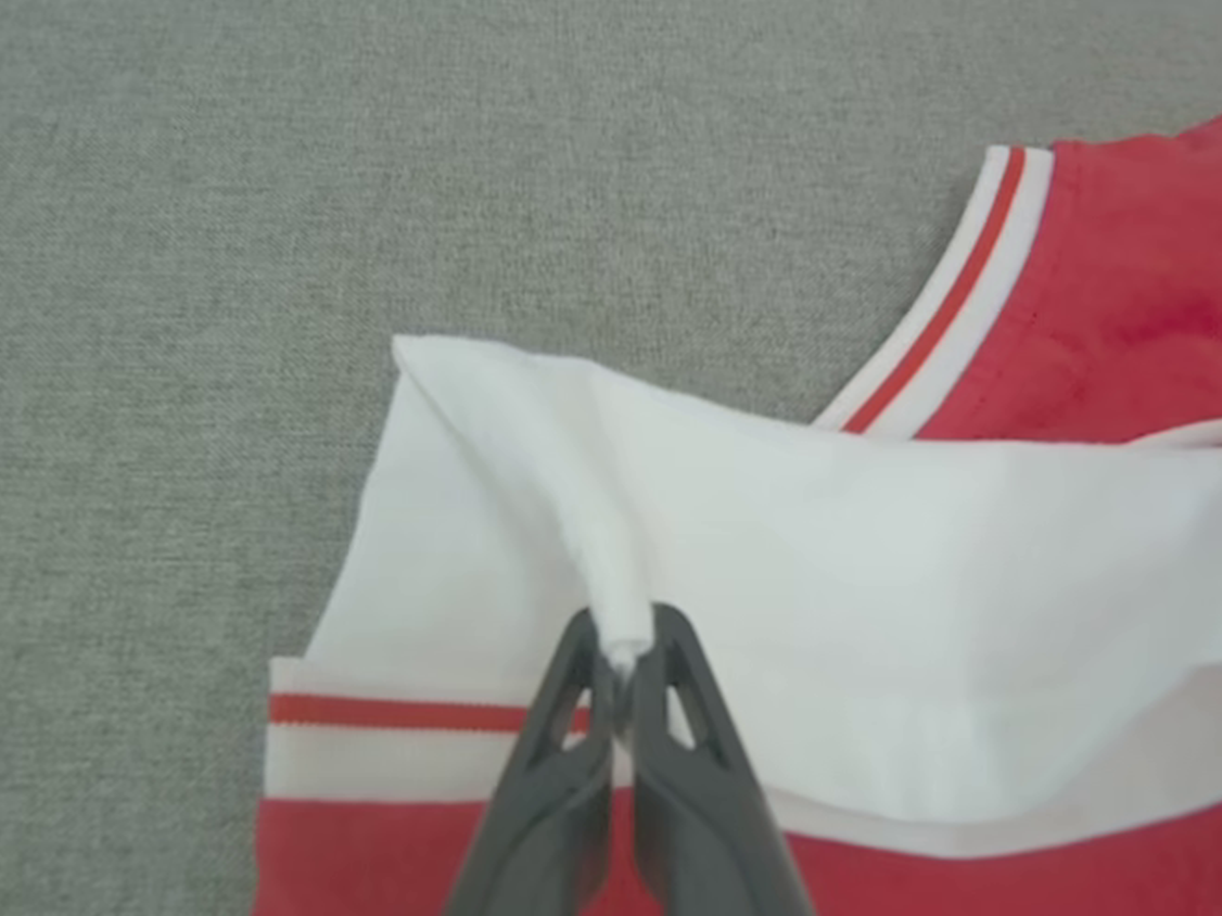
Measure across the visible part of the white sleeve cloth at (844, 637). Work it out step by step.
Actual size ≈ 5.2 cm
Edge pixels: (822, 834), (867, 440)
Apparent size = sqrt((867 - 822)^2 + (834 - 440)^2) = 397 px
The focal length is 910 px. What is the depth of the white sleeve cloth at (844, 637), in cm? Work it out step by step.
Depth = focal length * actual size / apparent size = 910 * 5.2 / 397 = 11.9 cm
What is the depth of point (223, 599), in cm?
13.2
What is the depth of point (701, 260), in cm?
16.8
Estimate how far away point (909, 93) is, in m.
0.20
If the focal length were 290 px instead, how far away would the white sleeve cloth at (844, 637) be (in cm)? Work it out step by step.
Depth = focal length * actual size / apparent size = 290 * 5.2 / 397 = 3.8 cm
